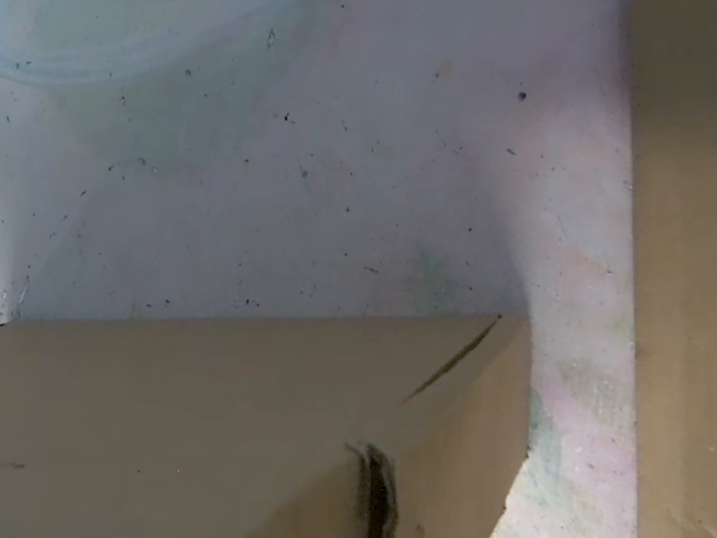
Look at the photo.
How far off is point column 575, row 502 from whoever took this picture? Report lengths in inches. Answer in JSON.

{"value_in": 10.0}

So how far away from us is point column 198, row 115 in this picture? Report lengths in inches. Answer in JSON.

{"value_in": 12.6}

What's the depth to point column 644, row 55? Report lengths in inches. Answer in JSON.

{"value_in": 9.8}

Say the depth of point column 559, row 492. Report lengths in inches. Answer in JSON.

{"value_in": 10.1}

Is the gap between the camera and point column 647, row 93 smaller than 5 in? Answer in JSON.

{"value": false}

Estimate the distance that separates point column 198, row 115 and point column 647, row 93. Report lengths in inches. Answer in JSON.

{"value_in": 7.7}

